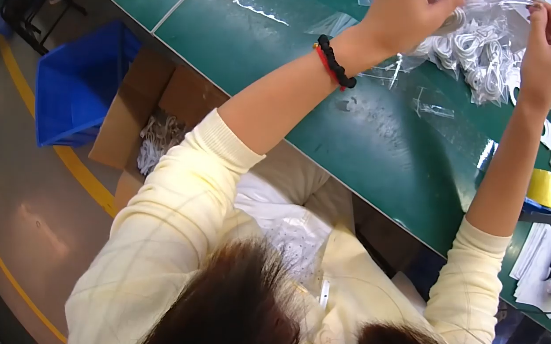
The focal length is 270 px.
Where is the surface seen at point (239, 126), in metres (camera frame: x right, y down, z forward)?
(-0.037, -0.045, 0.272)

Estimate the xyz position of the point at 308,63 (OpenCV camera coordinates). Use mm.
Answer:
(29, -103, 241)

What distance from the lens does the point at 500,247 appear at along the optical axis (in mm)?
258

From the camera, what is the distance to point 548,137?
33.5cm

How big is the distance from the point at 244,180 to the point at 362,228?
3.056 ft

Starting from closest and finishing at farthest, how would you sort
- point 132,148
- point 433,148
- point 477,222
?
1. point 477,222
2. point 433,148
3. point 132,148

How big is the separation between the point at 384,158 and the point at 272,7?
254 millimetres

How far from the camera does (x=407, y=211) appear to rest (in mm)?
340

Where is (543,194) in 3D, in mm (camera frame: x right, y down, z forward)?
(411, 49, 267)

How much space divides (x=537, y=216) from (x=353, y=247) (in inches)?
15.11

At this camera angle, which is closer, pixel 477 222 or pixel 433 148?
pixel 477 222

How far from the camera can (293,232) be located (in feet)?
1.547

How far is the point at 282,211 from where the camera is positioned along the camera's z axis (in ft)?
1.689

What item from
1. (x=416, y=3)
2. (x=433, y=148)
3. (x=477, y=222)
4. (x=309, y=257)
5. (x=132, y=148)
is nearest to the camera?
(x=416, y=3)

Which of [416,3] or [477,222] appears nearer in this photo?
[416,3]

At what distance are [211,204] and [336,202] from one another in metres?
0.363

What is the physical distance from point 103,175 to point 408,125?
1224mm

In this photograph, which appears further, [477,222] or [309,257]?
[309,257]

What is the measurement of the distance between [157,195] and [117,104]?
0.689m

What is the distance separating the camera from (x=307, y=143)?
1.077 feet

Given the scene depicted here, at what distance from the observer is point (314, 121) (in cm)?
32.6

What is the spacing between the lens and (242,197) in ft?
1.621

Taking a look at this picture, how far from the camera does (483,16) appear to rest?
0.278m
